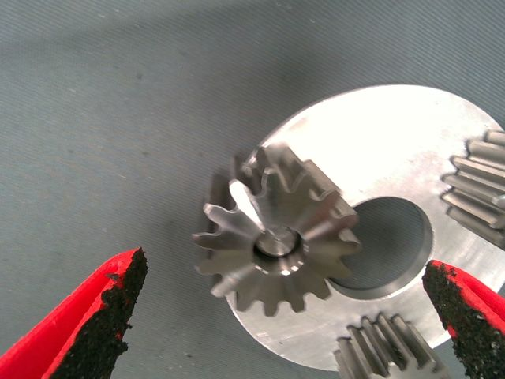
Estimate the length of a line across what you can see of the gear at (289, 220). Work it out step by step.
Actual size ≈ 4.9 cm
Edge pixels: (235, 297), (322, 175)
Size in pixels = √((322 − 235)² + (297 − 175)²) = 150 px
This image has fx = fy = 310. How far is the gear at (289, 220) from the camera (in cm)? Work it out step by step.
Depth = focal length × actual size / size in pixels = 310 × 4.9 / 150 = 10.1 cm
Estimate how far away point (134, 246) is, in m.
0.132
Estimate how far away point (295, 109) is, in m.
0.120
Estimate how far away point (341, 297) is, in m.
0.145
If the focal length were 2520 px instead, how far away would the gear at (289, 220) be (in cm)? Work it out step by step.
Depth = focal length × actual size / size in pixels = 2520 × 4.9 / 150 = 82.3 cm
